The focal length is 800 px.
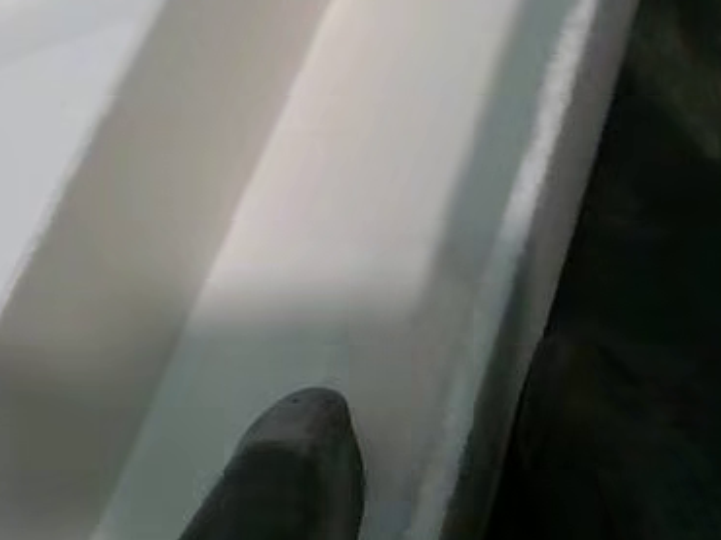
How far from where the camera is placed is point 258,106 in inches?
6.04

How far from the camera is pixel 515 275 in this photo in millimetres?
93

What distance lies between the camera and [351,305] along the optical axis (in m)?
0.129

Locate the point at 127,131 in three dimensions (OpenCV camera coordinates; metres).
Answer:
(-0.037, -0.022, 0.126)

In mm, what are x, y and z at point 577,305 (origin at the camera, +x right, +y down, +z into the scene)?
(31, 5, 112)

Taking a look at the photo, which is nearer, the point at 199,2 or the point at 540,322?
the point at 540,322

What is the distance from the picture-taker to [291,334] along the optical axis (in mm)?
130

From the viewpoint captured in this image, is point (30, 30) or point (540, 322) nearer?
point (540, 322)

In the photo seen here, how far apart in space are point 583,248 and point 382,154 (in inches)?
1.70

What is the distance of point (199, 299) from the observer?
0.141m

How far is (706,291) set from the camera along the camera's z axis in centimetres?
10.9

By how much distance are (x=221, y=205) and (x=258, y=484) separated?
0.083m

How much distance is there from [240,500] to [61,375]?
5.8 cm

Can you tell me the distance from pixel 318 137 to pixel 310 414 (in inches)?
3.12

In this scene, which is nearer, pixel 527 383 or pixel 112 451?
pixel 527 383

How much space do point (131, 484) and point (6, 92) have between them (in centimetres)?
13.2

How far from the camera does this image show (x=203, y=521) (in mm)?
69

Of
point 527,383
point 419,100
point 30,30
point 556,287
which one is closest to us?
point 527,383

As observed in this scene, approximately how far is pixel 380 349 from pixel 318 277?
0.067 ft

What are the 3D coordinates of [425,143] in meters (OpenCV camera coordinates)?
(0.012, -0.022, 0.142)

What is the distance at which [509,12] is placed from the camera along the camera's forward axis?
14.8 centimetres

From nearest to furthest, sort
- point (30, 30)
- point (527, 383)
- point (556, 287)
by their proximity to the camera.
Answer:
point (527, 383) → point (556, 287) → point (30, 30)

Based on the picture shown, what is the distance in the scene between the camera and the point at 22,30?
0.727 ft
